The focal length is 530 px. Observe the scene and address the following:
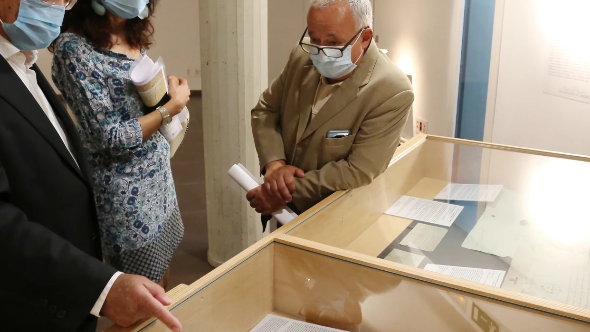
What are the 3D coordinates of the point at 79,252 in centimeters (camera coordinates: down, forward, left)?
(17, 103, 43)

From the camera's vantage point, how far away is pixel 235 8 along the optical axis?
10.1 feet

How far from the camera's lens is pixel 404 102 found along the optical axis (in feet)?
6.11

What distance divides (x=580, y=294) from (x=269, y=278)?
0.78 m

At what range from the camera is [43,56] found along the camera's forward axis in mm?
9819

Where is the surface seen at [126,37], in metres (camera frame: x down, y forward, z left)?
(-0.47, 1.91, 0.62)

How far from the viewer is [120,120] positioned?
177 centimetres

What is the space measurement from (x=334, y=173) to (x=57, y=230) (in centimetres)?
91

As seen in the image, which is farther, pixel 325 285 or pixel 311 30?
pixel 311 30

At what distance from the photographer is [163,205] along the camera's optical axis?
1.98 m

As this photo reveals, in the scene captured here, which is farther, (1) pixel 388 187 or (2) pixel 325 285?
(1) pixel 388 187

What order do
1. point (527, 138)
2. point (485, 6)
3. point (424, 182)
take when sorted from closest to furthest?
1. point (424, 182)
2. point (527, 138)
3. point (485, 6)

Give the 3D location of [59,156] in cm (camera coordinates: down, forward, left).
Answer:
(-2, 121, 55)

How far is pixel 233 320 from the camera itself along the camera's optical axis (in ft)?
4.13

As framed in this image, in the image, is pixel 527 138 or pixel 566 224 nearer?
pixel 566 224

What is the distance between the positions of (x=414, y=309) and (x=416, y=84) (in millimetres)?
5668

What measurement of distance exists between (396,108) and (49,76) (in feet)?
31.5

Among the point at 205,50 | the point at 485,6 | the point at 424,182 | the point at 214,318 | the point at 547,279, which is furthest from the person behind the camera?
the point at 485,6

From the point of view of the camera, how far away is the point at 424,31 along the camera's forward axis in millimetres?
6326

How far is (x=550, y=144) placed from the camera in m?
4.05

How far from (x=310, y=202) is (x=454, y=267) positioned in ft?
1.92

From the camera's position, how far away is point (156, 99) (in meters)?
1.83

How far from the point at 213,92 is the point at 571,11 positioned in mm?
2583
